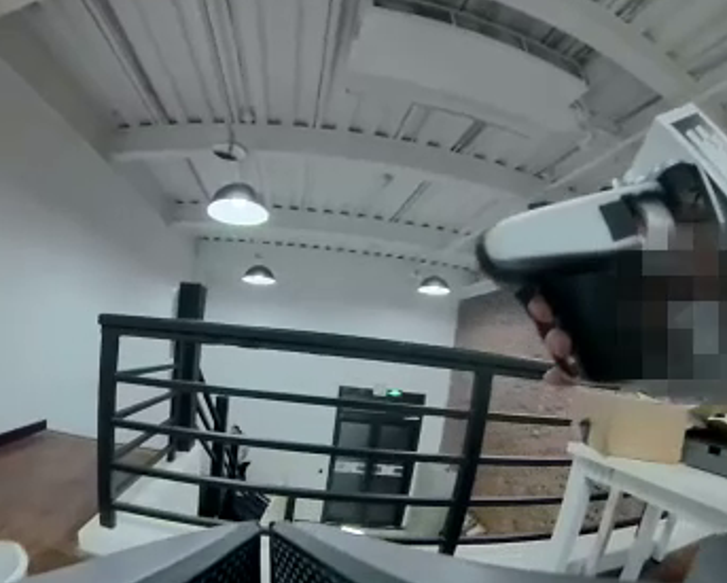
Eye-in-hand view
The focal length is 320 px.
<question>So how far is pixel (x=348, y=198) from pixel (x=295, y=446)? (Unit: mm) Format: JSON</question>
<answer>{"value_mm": 3875}</answer>
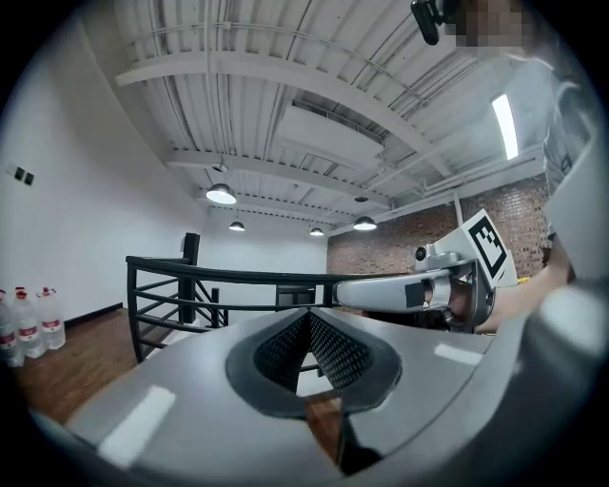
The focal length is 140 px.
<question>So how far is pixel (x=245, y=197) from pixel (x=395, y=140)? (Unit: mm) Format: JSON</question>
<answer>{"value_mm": 4097}</answer>
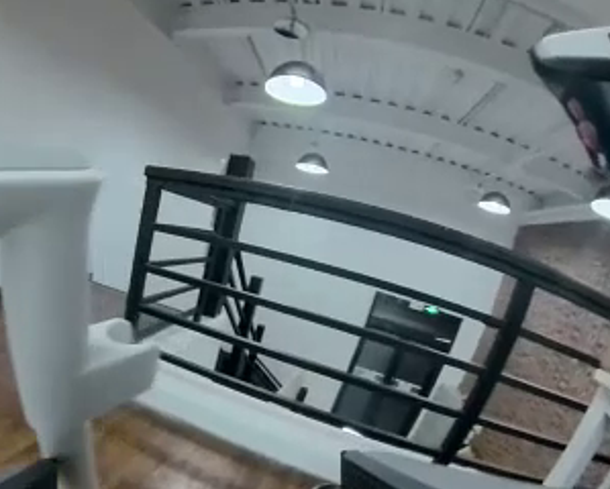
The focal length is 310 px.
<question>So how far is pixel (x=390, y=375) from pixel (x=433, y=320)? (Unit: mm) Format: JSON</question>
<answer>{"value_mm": 1437}</answer>
